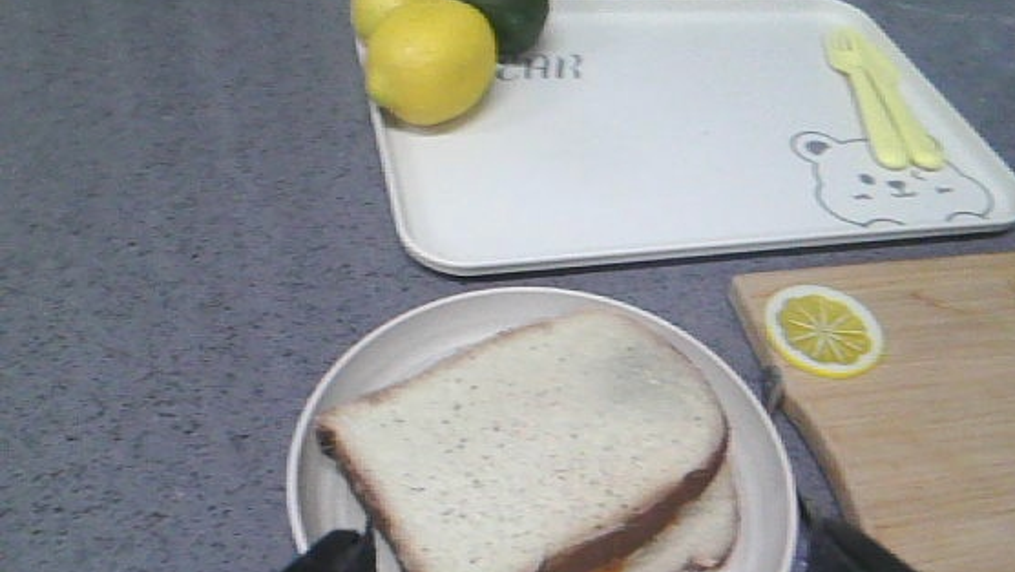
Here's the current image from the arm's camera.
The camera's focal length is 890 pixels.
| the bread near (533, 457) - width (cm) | 13.9 |
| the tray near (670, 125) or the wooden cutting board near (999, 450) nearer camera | wooden cutting board |
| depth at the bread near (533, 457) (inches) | 13.0 |
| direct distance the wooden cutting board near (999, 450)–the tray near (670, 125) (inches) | 11.3 |
